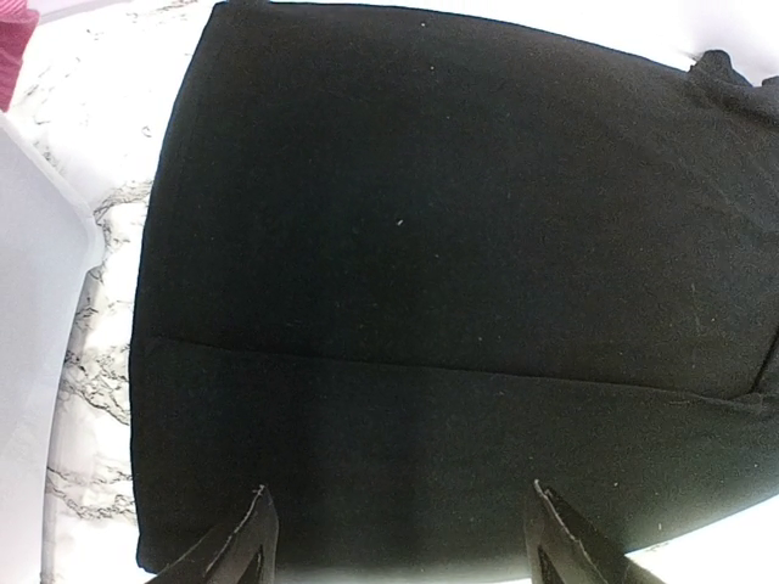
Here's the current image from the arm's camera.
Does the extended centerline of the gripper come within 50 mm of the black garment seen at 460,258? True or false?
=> true
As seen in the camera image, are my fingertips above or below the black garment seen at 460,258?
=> below
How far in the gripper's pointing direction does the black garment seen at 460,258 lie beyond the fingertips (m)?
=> 0.160 m
